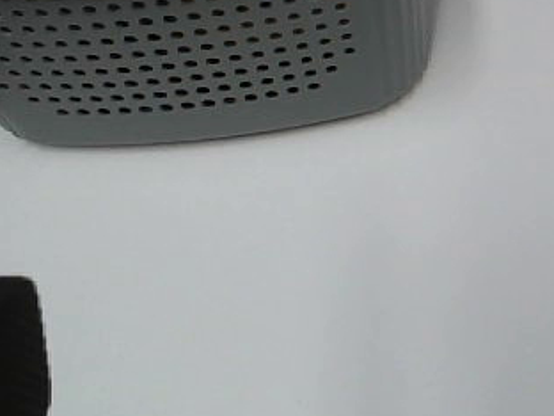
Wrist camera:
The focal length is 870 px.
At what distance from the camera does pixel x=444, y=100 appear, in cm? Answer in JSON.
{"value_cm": 44.3}
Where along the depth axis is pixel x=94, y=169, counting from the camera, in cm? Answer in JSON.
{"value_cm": 46.4}
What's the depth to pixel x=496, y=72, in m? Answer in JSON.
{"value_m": 0.446}
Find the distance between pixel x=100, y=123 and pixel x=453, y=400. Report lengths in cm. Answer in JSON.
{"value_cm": 21.4}
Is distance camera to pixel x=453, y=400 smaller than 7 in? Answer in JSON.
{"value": false}
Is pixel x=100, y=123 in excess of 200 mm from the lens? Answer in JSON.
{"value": true}
